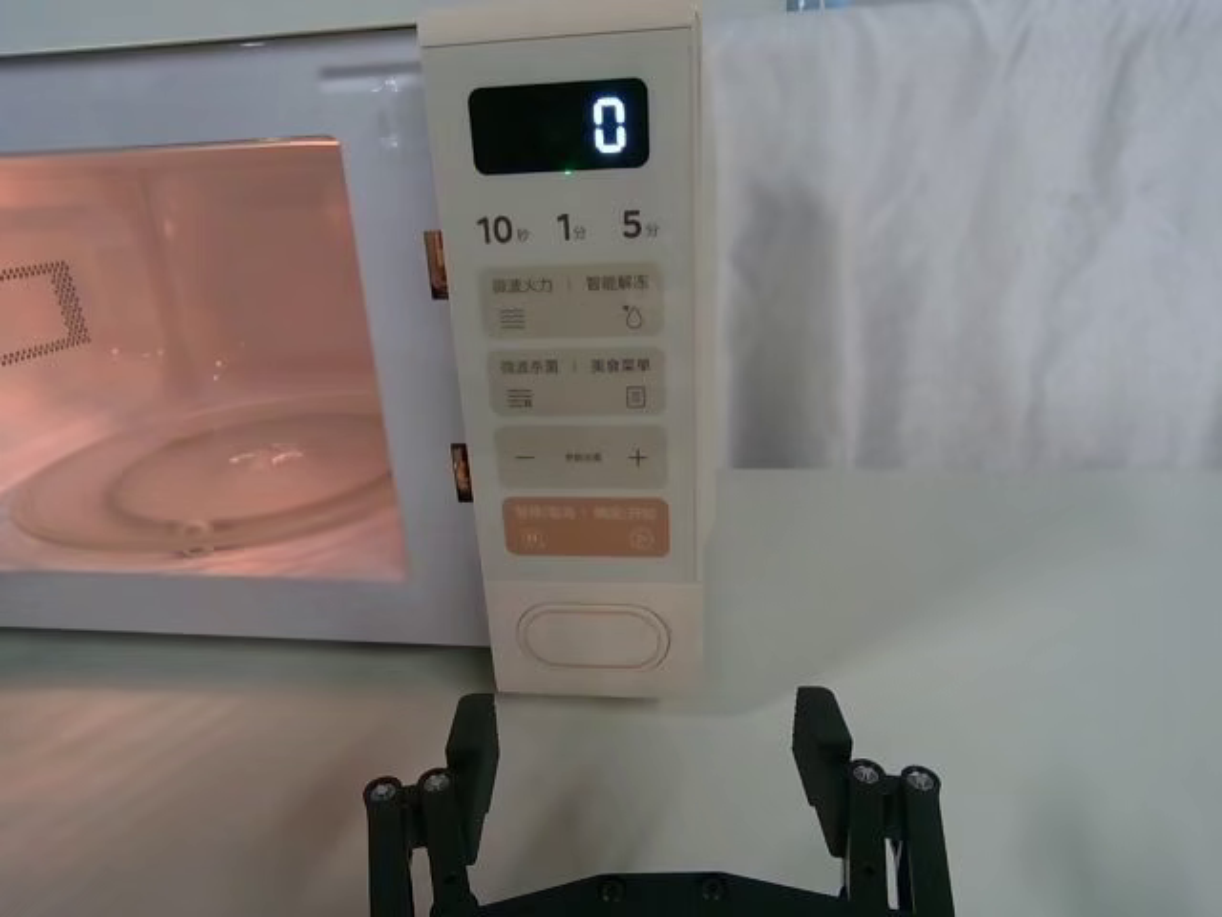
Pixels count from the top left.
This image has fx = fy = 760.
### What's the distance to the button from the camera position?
284 millimeters.

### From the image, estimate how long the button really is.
57 millimeters.

